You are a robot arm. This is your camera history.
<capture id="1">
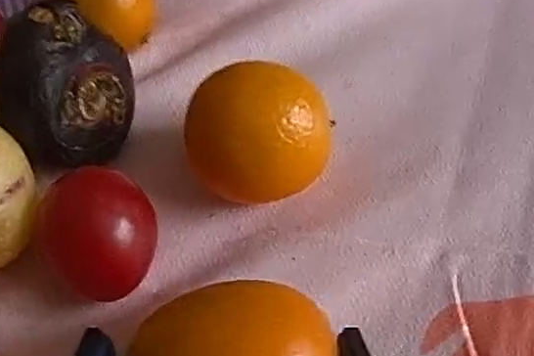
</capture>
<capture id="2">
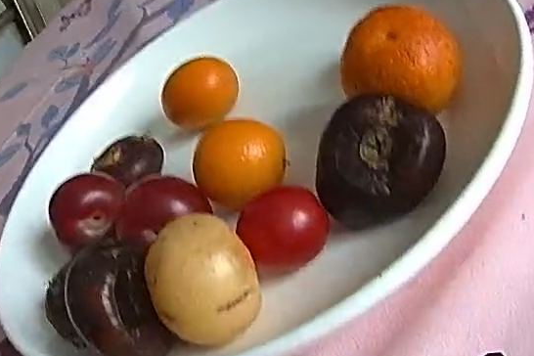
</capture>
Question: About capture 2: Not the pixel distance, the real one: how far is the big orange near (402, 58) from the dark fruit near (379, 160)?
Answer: From the big orange near (402, 58) to the dark fruit near (379, 160) it is 40 mm.

